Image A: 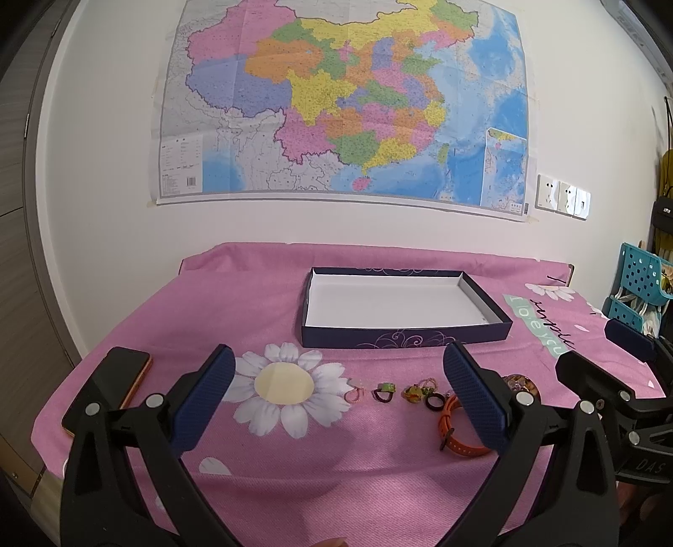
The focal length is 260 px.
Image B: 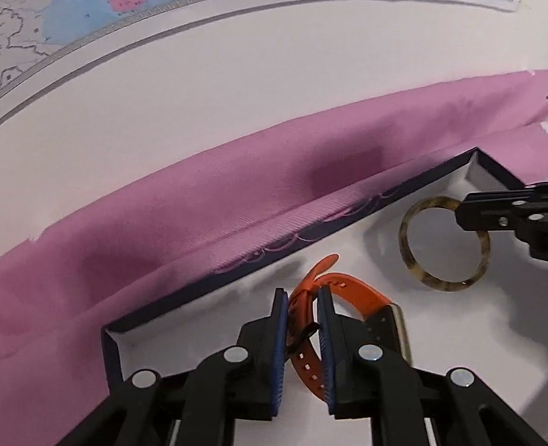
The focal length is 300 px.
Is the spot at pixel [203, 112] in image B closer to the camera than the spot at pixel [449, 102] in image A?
Yes
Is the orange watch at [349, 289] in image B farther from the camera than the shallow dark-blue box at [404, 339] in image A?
No
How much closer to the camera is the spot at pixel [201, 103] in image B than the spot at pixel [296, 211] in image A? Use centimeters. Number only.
33.7
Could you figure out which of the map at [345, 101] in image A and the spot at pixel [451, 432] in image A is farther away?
map at [345, 101] in image A
